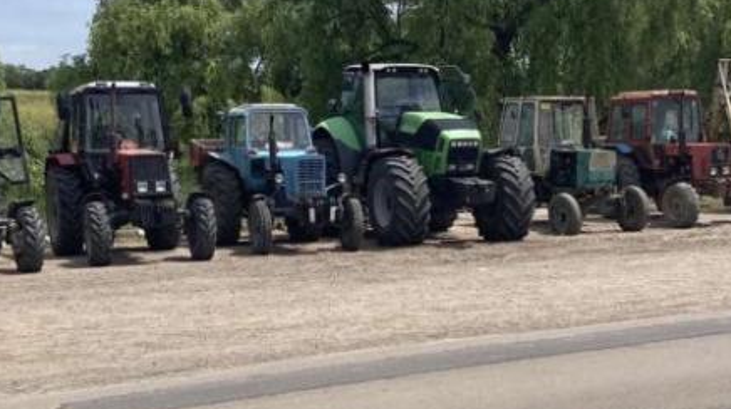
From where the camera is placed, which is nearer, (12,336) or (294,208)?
(12,336)

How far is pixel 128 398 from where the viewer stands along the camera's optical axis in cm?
972

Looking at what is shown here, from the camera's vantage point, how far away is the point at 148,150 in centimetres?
2050

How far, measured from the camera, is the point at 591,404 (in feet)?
28.9

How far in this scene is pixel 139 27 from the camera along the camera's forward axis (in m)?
48.7

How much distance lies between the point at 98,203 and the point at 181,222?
5.48 feet

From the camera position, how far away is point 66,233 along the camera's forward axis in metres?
20.9

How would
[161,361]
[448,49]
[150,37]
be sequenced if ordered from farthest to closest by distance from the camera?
[150,37] → [448,49] → [161,361]

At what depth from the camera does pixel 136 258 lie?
20.5 m

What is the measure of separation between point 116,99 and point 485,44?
1180 centimetres

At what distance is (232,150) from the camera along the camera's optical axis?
2219 cm

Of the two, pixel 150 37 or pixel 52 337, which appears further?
pixel 150 37

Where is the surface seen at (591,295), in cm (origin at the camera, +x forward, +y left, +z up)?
(1511, -245, -100)

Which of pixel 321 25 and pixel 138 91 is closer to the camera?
pixel 138 91

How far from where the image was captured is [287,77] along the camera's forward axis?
32.3 meters

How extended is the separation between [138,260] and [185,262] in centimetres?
83

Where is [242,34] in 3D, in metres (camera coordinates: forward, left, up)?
(33.17, 2.91, 4.03)

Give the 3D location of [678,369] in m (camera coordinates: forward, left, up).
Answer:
(10.03, -2.26, -1.20)

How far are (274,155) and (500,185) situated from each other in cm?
352

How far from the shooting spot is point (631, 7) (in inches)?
1154

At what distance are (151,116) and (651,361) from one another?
1191 centimetres

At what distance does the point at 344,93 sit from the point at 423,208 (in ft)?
9.27

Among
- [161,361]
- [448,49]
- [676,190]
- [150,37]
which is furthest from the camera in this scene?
[150,37]
